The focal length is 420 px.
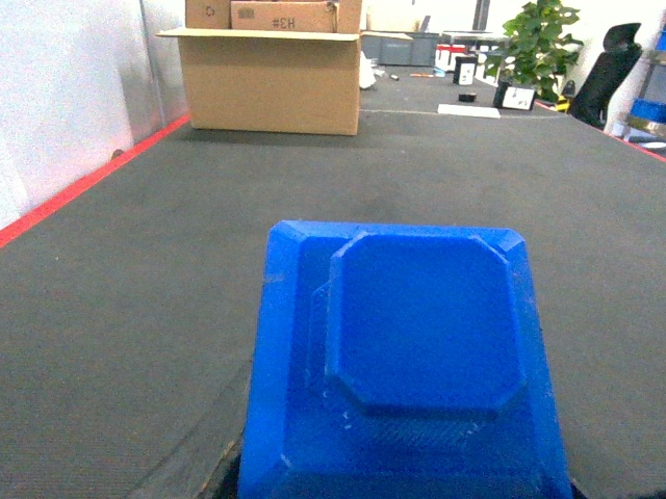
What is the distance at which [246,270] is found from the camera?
54.4 centimetres

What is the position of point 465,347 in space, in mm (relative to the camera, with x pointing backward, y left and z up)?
(-63, -18, -13)

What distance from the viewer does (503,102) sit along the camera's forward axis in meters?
1.583

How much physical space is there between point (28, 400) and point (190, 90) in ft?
3.098

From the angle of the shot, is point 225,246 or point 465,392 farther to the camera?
point 225,246

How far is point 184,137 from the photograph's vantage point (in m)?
1.083

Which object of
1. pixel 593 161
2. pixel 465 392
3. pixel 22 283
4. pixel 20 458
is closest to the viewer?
pixel 465 392

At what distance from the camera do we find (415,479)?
6.2 cm

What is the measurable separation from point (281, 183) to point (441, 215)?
1.037 ft

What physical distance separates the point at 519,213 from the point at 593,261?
172 millimetres

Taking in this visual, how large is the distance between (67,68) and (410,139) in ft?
2.564

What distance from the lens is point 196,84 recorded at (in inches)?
43.10

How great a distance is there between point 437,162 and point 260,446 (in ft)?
3.202

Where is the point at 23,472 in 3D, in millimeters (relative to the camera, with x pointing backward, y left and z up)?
(-303, 229, -154)

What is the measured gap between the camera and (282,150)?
1.016m

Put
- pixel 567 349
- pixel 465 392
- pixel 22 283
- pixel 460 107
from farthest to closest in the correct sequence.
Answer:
pixel 460 107 > pixel 22 283 > pixel 567 349 > pixel 465 392

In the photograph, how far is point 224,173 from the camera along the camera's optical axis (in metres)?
0.864

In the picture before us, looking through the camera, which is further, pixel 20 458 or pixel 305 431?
pixel 20 458

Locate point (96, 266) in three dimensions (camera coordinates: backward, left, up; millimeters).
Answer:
(-543, 318, -9)

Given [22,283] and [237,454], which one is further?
[22,283]

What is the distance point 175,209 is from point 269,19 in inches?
24.33

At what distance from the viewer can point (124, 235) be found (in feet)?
2.027

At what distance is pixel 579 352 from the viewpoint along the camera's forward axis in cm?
42.7
